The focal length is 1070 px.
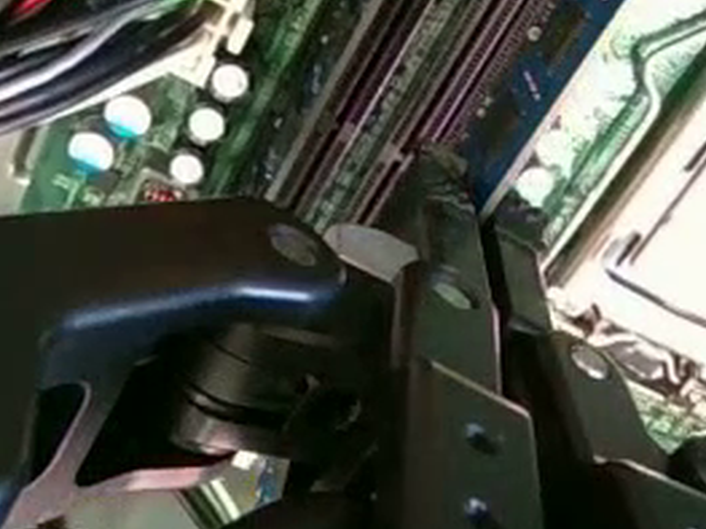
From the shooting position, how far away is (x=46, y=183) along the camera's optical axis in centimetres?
19.6

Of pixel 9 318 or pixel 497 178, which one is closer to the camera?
pixel 9 318

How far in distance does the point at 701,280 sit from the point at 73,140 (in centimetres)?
11.6

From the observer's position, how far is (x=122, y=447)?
10.6 cm

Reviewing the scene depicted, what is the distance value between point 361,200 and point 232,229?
0.080 metres

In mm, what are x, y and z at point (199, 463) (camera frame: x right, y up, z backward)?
(-16, -20, -108)

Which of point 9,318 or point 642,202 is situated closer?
point 9,318

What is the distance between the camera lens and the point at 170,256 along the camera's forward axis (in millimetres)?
102

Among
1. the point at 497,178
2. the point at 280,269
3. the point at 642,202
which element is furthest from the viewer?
the point at 642,202

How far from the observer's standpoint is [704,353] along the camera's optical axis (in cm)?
20.6

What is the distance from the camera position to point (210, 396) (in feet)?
0.358

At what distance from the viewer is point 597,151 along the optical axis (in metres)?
0.188

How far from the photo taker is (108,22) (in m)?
0.135

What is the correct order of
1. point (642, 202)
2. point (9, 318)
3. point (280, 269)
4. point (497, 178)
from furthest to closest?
point (642, 202)
point (497, 178)
point (280, 269)
point (9, 318)

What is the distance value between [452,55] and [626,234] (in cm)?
4.7

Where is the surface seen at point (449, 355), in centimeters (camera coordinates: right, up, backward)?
(1.0, -0.9, -10.9)

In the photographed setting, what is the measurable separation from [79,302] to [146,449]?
0.076 ft

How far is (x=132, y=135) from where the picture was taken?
18.3cm

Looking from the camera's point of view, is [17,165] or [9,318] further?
[17,165]

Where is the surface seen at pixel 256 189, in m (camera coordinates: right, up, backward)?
(-0.016, 0.012, -0.179)

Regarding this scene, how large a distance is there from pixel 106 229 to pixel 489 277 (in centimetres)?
5.9

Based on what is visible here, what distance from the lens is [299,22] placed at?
0.172 meters
